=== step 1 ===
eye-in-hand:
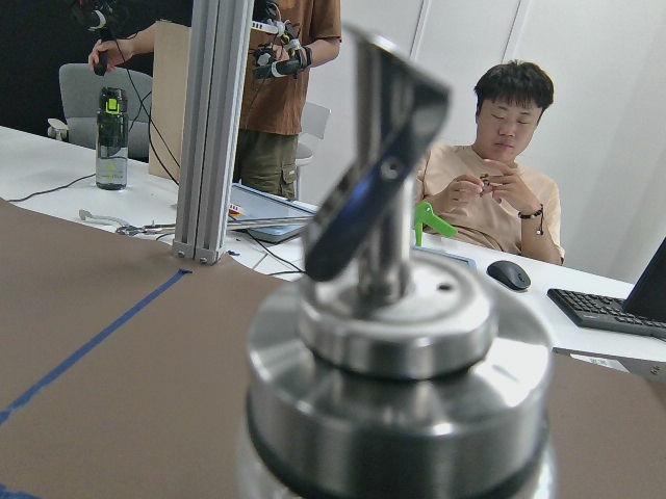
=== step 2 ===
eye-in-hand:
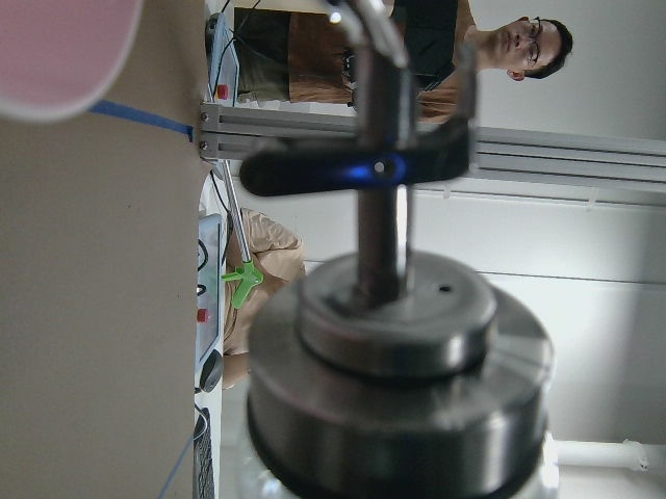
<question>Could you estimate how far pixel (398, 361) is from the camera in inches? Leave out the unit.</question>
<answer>4.7</answer>
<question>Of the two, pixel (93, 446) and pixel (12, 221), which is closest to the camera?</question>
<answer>pixel (12, 221)</answer>
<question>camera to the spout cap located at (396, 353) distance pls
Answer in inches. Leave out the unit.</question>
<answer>4.7</answer>
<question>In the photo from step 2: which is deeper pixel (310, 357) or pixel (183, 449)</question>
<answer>pixel (183, 449)</answer>
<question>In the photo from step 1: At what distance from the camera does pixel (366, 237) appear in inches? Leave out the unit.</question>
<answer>5.7</answer>
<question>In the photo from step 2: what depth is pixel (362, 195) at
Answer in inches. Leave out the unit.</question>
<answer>5.4</answer>
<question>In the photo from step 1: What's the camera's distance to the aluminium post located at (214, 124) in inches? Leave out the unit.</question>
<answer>23.1</answer>
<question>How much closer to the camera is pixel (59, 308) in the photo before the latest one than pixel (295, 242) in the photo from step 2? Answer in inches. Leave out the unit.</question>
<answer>41.6</answer>
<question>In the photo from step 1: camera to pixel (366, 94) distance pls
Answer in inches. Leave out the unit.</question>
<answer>5.4</answer>
